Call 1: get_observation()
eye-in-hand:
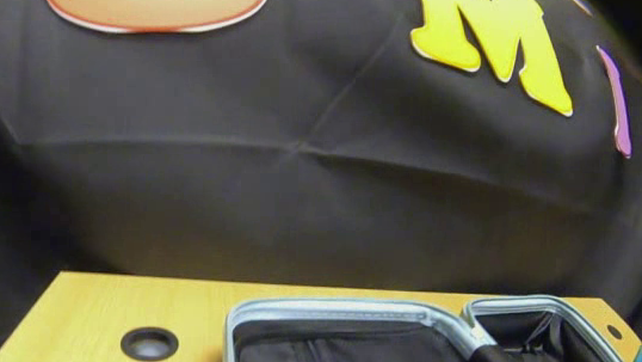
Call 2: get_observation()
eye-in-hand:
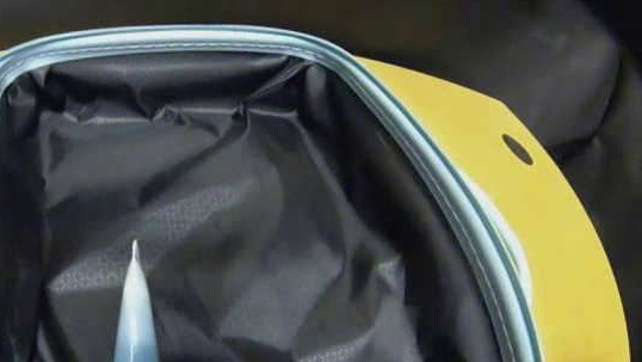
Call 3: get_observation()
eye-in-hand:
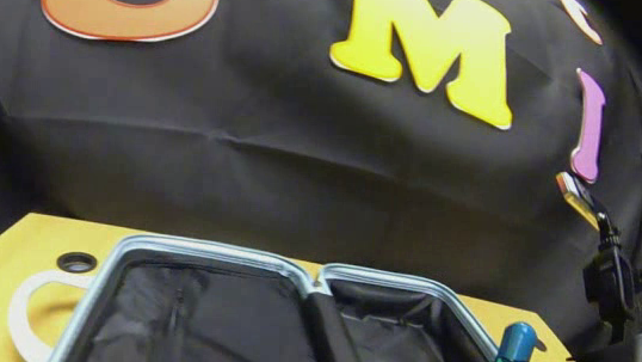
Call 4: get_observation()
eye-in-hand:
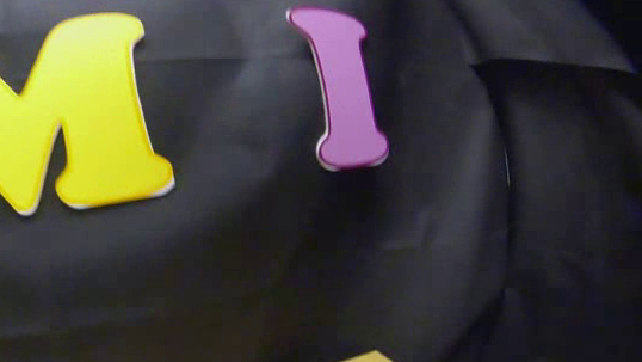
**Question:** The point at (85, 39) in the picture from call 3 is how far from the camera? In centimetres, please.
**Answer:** Roughly 46.1cm.

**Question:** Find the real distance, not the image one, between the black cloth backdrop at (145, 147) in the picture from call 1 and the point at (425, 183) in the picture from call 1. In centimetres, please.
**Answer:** Roughly 34.0cm.

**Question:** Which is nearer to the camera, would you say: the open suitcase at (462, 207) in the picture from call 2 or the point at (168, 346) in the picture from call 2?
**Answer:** The point at (168, 346) in the picture from call 2.

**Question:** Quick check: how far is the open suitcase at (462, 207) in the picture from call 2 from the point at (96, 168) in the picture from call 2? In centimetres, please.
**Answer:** Roughly 19.9cm.

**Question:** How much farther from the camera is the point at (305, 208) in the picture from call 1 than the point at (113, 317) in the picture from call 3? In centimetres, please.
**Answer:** 19.0cm.

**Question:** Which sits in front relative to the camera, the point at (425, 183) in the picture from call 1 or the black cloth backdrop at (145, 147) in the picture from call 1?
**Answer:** The black cloth backdrop at (145, 147) in the picture from call 1.

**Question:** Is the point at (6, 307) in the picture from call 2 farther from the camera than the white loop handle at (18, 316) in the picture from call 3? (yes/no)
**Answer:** No.

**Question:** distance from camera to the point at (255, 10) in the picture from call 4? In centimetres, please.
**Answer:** Roughly 55.3cm.

